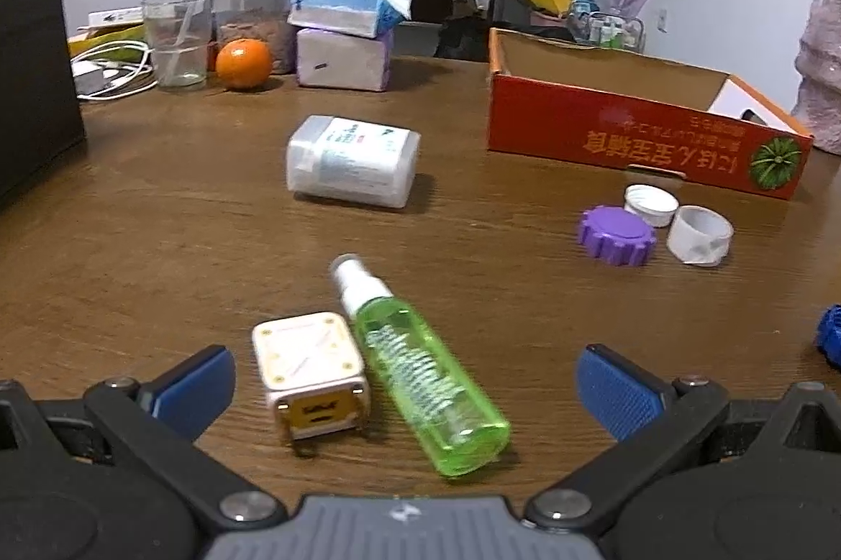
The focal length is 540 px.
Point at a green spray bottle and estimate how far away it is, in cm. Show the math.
Pixel: (421, 371)
Endpoints: (380, 384), (442, 342)
Apparent size = sqrt((442 - 380)^2 + (384 - 342)^2) = 75 px
Actual size ≈ 3.1 cm
Depth = focal length * actual size / apparent size = 540 * 3.1 / 75 = 22.3 cm
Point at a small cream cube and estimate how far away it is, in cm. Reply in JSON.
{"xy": [314, 382], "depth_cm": 19.3}
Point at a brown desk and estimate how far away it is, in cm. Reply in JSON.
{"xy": [51, 241], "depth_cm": 30.4}
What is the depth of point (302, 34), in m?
0.555
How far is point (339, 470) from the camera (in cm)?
19.4
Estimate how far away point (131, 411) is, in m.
0.080
